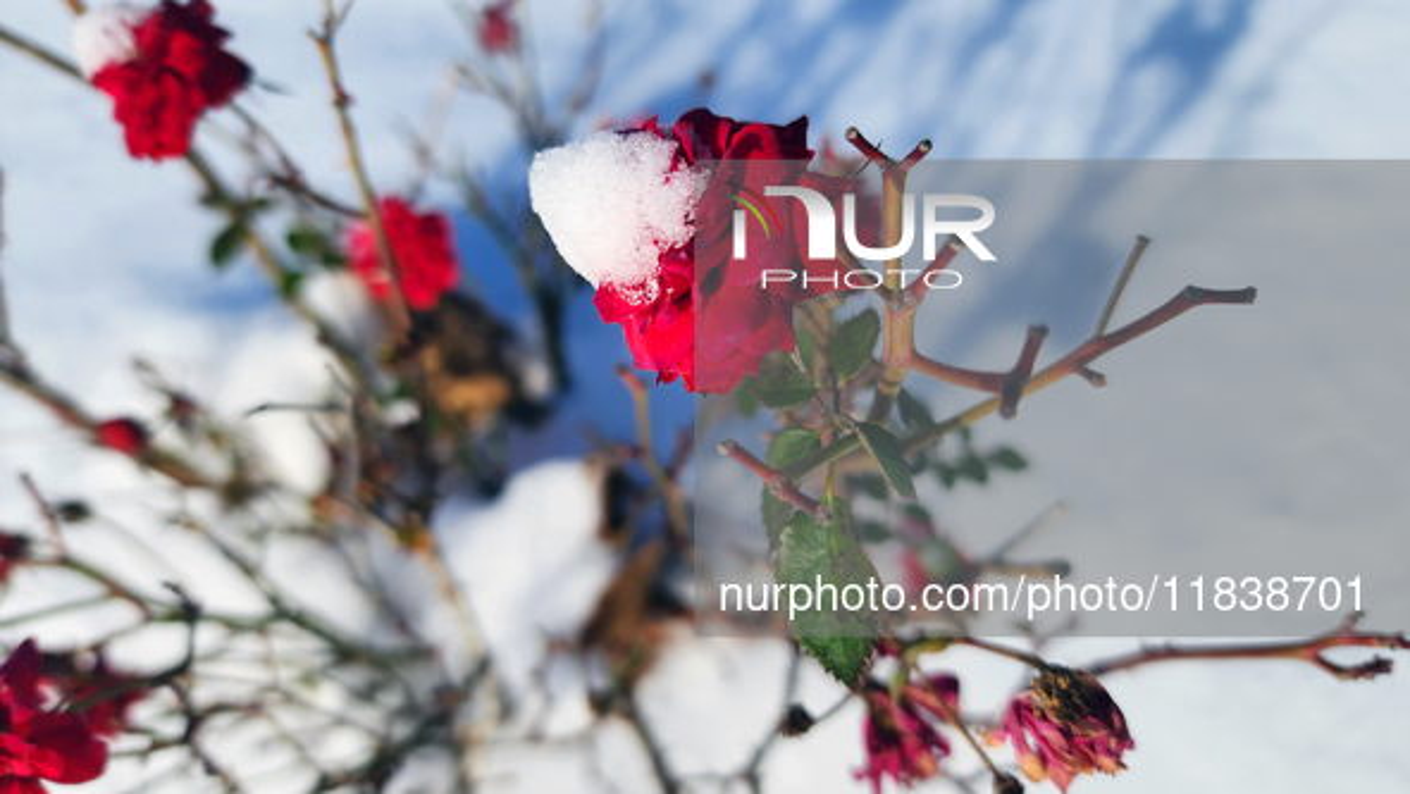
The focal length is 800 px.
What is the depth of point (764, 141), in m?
0.15
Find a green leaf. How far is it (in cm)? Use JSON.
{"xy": [819, 613], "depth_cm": 17.2}
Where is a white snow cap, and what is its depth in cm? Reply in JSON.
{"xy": [614, 206], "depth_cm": 15.9}
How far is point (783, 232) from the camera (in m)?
0.16
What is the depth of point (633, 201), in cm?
15.8
